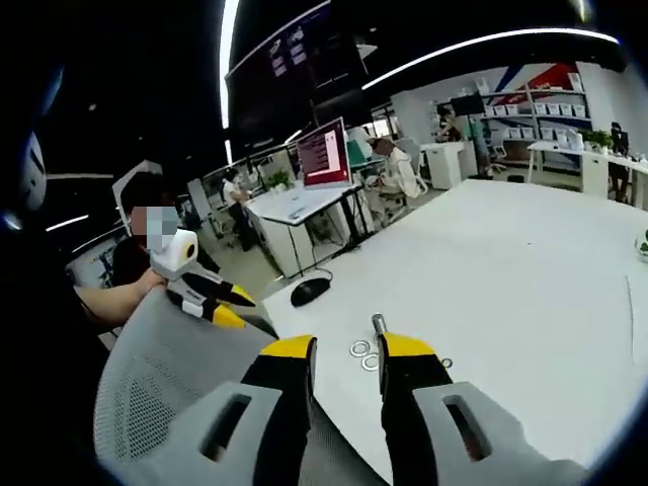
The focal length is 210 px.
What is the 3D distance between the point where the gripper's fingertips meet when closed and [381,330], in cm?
21.0

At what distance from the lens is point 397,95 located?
4.043 meters

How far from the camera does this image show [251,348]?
0.326 metres

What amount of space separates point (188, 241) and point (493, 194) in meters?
1.024

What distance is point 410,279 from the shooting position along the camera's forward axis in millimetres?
462

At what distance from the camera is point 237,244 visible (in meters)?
4.120

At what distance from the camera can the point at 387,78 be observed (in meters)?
3.848

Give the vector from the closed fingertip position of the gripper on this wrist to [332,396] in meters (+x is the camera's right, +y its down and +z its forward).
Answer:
(-0.017, 0.179, 0.138)

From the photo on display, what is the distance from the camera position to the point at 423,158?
3.333m

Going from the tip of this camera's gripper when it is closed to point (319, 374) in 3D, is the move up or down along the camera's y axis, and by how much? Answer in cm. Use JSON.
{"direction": "down", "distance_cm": 16.6}

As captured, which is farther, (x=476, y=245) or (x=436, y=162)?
(x=436, y=162)

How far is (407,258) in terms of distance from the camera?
0.543m

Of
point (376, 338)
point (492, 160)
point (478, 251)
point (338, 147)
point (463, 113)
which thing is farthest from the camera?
point (492, 160)

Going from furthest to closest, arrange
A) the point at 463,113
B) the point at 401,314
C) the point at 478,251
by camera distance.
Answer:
the point at 463,113 → the point at 478,251 → the point at 401,314

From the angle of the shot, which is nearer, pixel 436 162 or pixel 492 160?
pixel 436 162

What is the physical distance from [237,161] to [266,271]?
116.34 inches

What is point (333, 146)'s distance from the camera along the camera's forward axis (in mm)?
694

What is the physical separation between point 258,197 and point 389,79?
13.351 ft

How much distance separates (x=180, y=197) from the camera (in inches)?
152.75

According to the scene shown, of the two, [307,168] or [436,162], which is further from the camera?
[436,162]

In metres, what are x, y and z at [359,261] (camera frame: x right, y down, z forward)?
(0.068, 0.055, 0.613)

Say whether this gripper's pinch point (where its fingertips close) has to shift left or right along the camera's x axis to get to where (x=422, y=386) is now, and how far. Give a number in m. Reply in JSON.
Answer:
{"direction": "right", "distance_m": 0.019}

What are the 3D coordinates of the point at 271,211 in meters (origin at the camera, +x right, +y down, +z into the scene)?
(-0.275, -0.135, 0.876)

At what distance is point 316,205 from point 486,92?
4.956m

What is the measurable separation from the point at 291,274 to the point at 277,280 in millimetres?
186

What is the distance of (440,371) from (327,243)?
2.464m

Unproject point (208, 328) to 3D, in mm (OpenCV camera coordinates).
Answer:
(-201, 135, 272)
